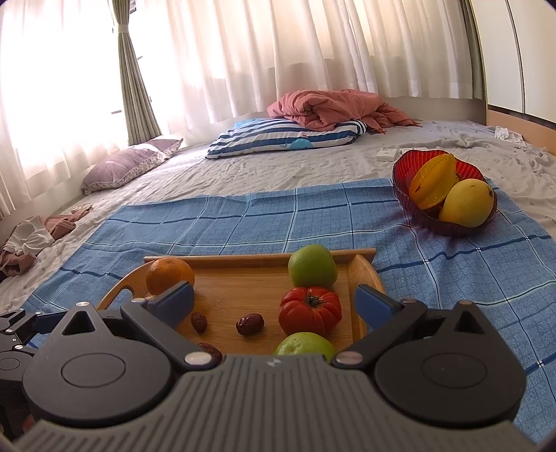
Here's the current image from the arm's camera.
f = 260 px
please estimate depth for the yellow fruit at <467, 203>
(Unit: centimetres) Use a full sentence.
Seen from the camera, the yellow fruit at <467, 203> lies at a depth of 31.4 cm.
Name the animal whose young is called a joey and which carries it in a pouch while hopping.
Kangaroo
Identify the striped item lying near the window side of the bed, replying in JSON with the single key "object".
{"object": "folded striped cloth"}
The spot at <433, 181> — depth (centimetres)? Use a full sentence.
The camera is separated from the spot at <433, 181> by 38.4 cm.
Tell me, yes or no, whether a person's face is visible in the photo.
No, no face is visible
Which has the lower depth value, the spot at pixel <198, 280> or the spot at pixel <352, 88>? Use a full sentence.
Of the spot at pixel <198, 280> and the spot at pixel <352, 88>, the camera is closer to the spot at pixel <198, 280>.
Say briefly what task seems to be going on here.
Sorting or picking up fruit
